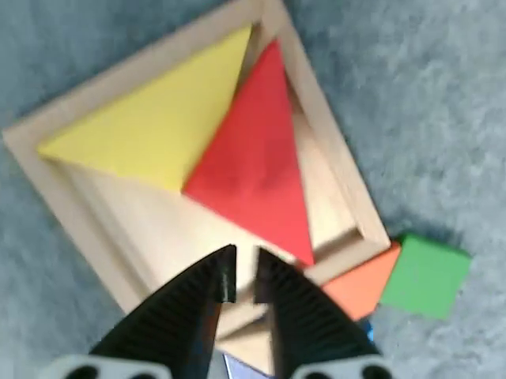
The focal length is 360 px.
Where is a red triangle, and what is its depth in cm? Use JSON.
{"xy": [245, 178], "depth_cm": 14.7}
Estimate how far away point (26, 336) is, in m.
0.167
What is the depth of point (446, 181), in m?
0.166
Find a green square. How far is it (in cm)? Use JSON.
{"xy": [431, 268], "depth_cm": 16.6}
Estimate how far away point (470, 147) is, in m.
0.163
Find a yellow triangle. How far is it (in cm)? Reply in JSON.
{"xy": [150, 136], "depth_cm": 14.1}
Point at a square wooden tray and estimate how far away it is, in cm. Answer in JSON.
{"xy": [132, 229], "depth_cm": 15.8}
